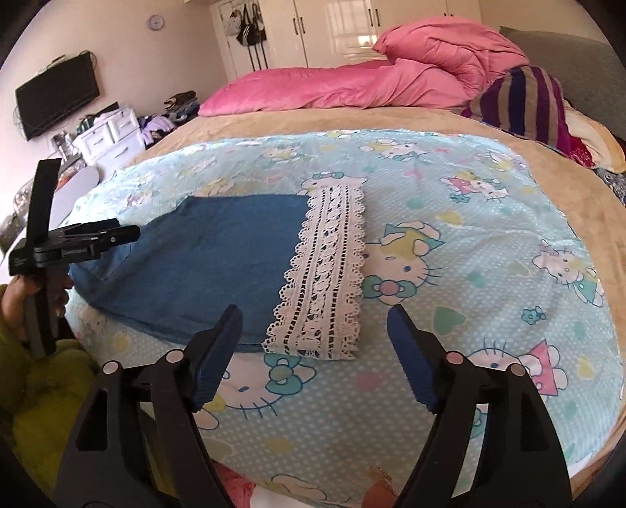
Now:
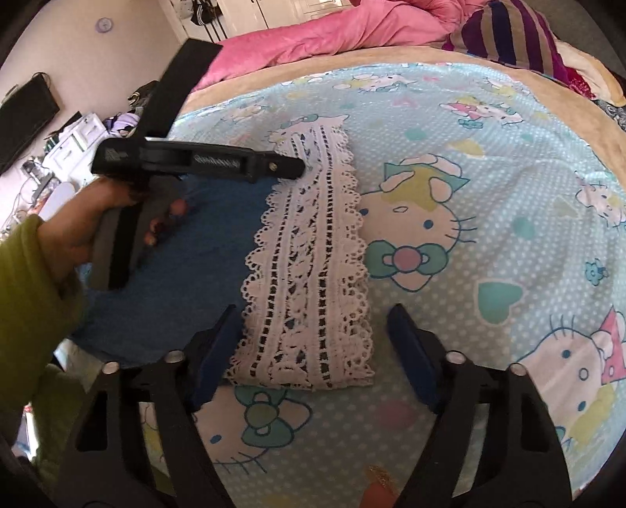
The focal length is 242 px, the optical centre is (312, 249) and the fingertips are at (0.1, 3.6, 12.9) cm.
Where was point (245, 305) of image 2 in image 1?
[280, 302]
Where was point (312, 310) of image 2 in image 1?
[327, 308]
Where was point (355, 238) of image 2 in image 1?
[357, 272]
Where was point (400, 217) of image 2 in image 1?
[389, 263]
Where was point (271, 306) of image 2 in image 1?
[299, 304]
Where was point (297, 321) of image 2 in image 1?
[316, 315]
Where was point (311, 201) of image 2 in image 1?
[332, 243]
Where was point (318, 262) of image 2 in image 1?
[333, 283]
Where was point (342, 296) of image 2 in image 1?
[345, 303]
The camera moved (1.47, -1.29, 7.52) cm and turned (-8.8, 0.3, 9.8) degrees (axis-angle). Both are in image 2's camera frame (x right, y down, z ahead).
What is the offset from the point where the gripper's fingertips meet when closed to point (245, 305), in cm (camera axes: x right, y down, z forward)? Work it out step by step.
Same point in image 1: (280, 302)
Lens distortion: small
With the camera's turn undone = (280, 302) rotated by (8.8, -0.3, -9.8) degrees = (286, 269)
Parallax in x = 286 − 245 = 41 px
Pixels from centre = 286 − 312 = -26 px
Depth = (focal length × move right − pixels from centre × move ahead) ÷ parallax = (242 × 1.47 − (-26) × 7.52) ÷ 41 = (355.74 − (-195.52)) ÷ 41 = 551.26 ÷ 41 = 13.4 cm
Right of the camera ≈ -4.0 cm
Down from the camera ≈ 3.3 cm
From the fingertips = (right, down, depth) − fingertips = (-4.0, 3.3, 13.4) − (0.1, 3.6, 12.9) = (-4.1, -0.3, 0.5) cm
Would closing now pinch that exact spot? maybe
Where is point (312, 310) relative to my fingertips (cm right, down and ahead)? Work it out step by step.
Same point in image 1: (327, 308)
Lens distortion: small
With the camera's turn undone = (327, 308) rotated by (8.8, -0.3, -9.8) degrees = (332, 267)
Parallax in y = 267 − 310 = -43 px
Pixels from centre = 267 − 249 = 18 px
Depth = (focal length × move down − pixels from centre × move ahead) ÷ parallax = (242 × (-1.29) − 18 × 7.52) ÷ (-43) = (-312.18 − 135.36) ÷ (-43) = -447.54 ÷ (-43) = 10.4 cm
Right of the camera = (x − centre x) × depth ÷ focal length = (312 − 312) × 10.4 ÷ 242 = 0.0 cm
Down from the camera = (y − centre y) × depth ÷ focal length = (310 − 249) × 10.4 ÷ 242 = 2.6 cm
From the fingertips = (right, down, depth) − fingertips = (0.0, 2.6, 10.4) − (0.1, 3.6, 12.9) = (-0.1, -1.0, -2.5) cm
Would closing now pinch that exact spot? maybe
